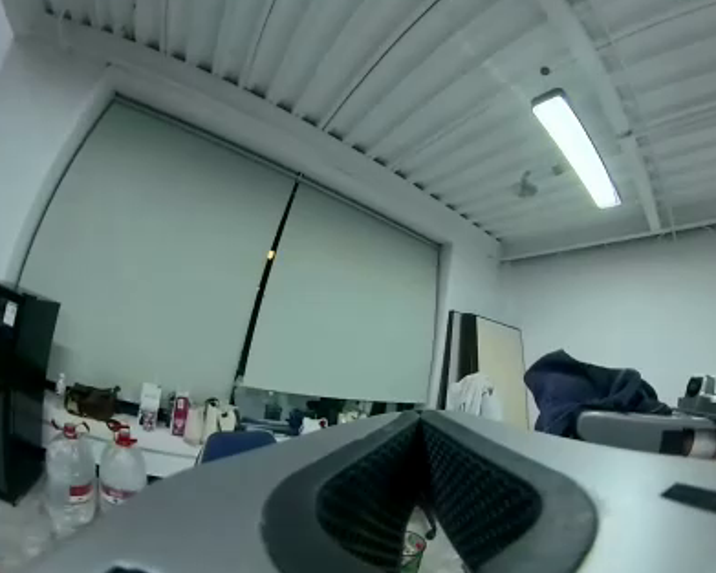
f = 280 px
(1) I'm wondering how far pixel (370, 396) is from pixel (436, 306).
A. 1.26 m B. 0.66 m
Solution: A. 1.26 m
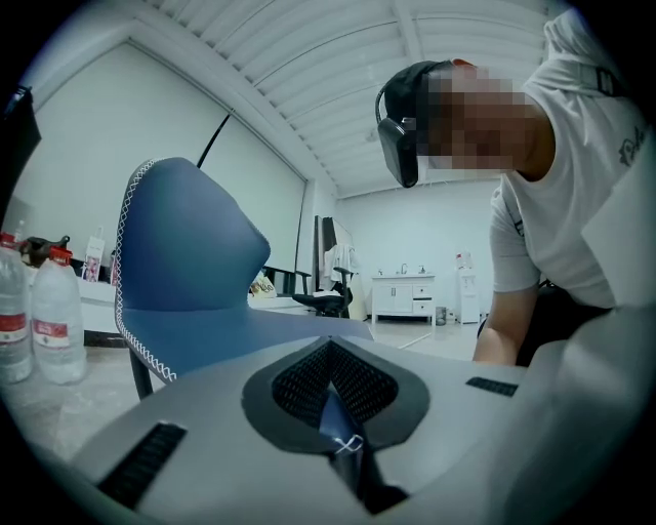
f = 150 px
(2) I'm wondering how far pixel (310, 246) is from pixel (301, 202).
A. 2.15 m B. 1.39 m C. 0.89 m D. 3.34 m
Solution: C. 0.89 m
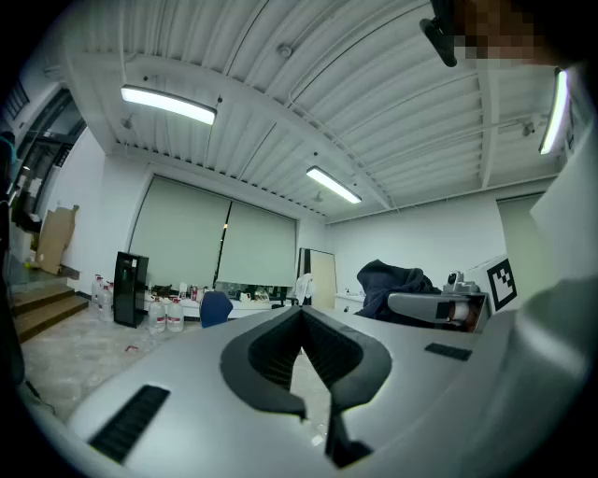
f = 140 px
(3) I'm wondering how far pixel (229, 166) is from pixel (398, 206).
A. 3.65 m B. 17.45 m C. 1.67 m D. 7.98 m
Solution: A. 3.65 m
